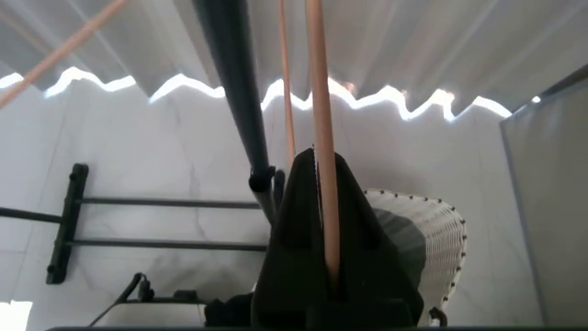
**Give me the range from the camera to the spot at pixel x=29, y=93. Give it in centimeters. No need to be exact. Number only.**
113

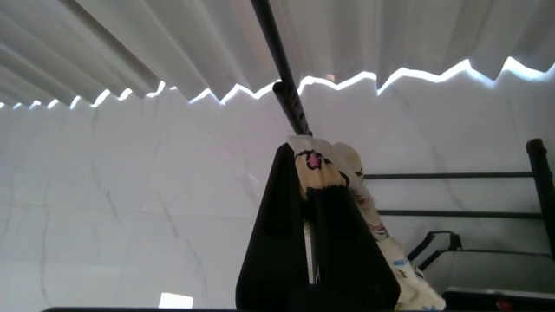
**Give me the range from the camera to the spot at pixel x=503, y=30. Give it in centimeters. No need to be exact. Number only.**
97

